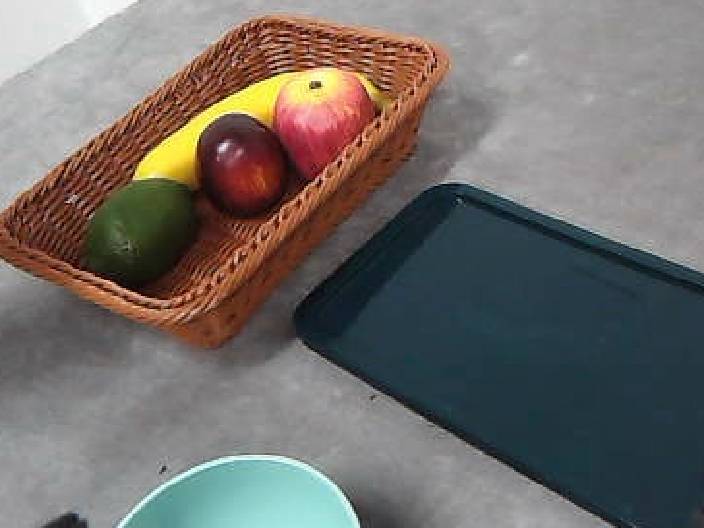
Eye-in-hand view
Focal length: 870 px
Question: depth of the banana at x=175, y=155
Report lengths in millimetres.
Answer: The depth is 605 millimetres.

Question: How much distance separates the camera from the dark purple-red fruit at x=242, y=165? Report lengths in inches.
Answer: About 22.4 inches.

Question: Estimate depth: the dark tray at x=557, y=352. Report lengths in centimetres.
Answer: It's about 48.0 centimetres away.

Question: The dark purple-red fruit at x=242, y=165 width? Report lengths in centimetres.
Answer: Something like 5.8 centimetres.

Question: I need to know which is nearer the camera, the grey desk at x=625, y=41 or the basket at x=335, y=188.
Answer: I'd say the basket.

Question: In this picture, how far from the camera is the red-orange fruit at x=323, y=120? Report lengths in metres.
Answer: I'd say 0.567 metres.

